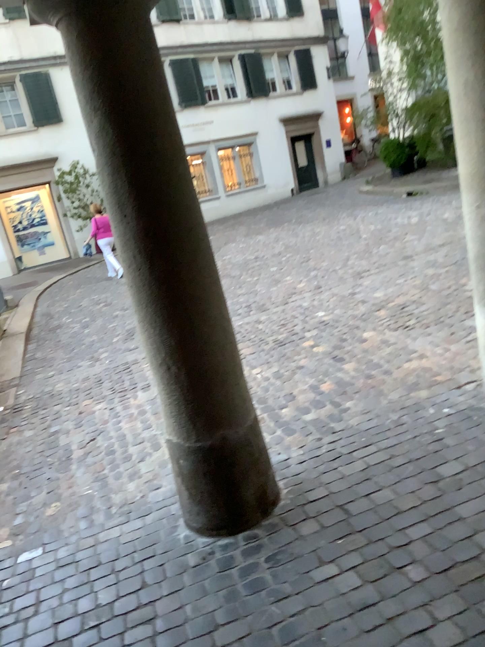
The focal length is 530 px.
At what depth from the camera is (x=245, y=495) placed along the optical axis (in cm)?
225

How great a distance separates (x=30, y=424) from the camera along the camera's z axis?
13.9 ft

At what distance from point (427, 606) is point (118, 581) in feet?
3.82

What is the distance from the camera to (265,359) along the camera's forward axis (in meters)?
4.29

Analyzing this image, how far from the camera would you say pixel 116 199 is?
1.98 m

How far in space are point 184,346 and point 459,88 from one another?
5.67ft

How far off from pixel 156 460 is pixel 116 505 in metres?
0.45

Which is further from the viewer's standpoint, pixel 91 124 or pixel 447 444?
pixel 447 444

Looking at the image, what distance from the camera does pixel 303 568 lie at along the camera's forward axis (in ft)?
6.34

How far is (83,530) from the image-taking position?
2.55 meters

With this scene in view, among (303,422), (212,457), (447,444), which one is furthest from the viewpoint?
(303,422)

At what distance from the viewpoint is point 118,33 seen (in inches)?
72.8

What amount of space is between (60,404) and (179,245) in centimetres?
299

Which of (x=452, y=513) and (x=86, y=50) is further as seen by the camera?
(x=452, y=513)

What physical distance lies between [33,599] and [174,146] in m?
1.87

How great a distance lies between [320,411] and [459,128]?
167 cm

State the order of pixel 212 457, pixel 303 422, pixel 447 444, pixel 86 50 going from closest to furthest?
pixel 86 50 → pixel 212 457 → pixel 447 444 → pixel 303 422

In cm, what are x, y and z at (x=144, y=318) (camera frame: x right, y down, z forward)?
(-38, 1, 212)

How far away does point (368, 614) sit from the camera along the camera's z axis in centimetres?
168

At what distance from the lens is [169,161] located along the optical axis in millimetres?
1985

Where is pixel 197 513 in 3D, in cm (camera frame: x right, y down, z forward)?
(-19, 84, 228)

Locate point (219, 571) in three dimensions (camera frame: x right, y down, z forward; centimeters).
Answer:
(-8, 97, 203)
